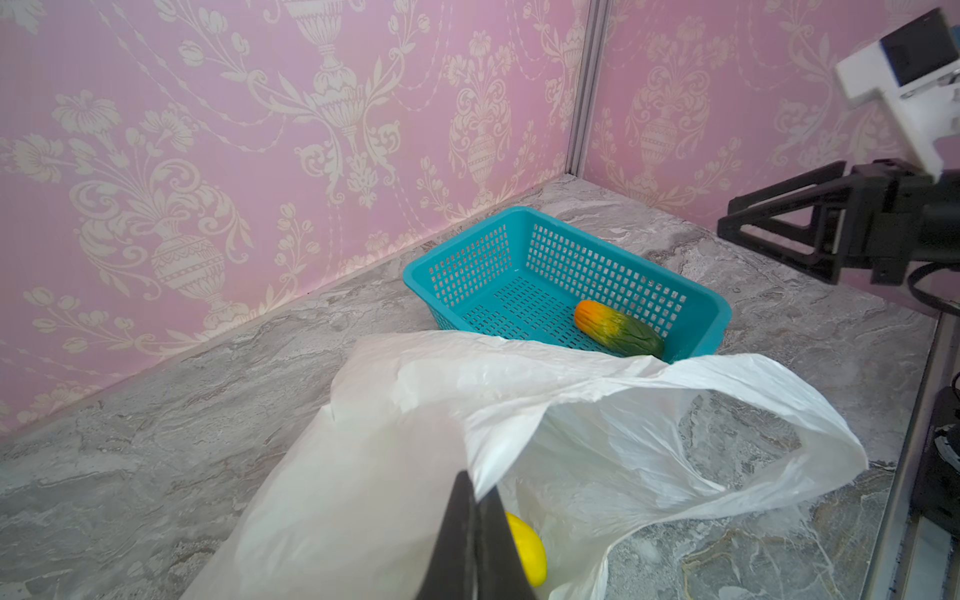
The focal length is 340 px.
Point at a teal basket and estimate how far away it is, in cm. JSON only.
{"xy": [504, 280], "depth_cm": 60.4}
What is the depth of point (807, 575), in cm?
30.6
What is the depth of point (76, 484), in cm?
38.6
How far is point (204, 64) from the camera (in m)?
0.408
